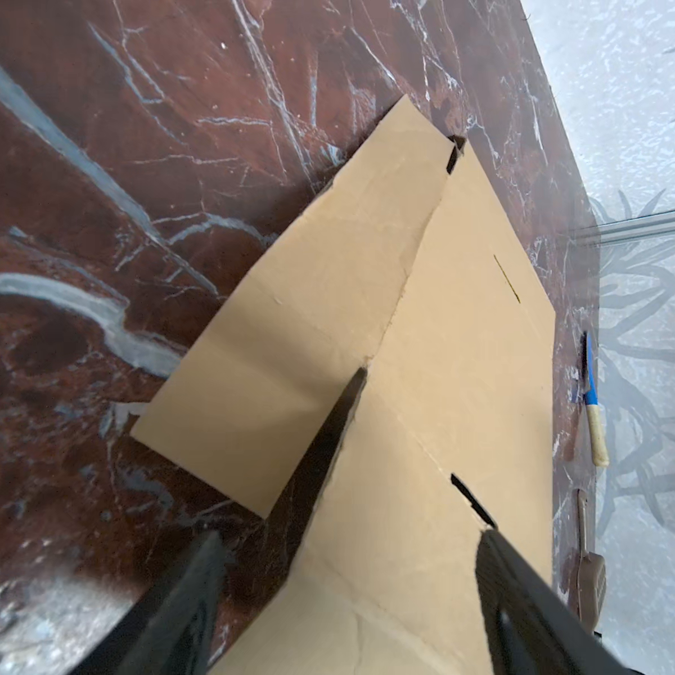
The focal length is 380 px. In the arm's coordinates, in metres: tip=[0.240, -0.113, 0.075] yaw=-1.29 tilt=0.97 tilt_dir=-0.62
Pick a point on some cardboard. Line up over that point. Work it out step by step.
Cardboard: at (424, 301)
Going straight down, the gripper lands at: (205, 494)
Offset right in the picture: about 0.078 m
Offset up in the picture: about 0.070 m
Picture right, in the arm's axes = (cos(yaw), sin(yaw)) = (cos(-1.29), sin(-1.29)) = (0.277, -0.961)
Picture up, in the arm's axes = (-sin(yaw), cos(yaw)) = (0.961, 0.277)
Move = offset right * picture right + offset up * picture up = 0.078 * (0.277, -0.961) + 0.070 * (0.961, 0.277) = (0.089, -0.056) m
Target = tip + move = (0.240, -0.113) + (0.089, -0.056) = (0.329, -0.169) m
Length of the move = sqrt(0.089^2 + (-0.056)^2) = 0.105 m
Lined up to begin with (within 0.02 m)? 0.105 >= 0.02, so no
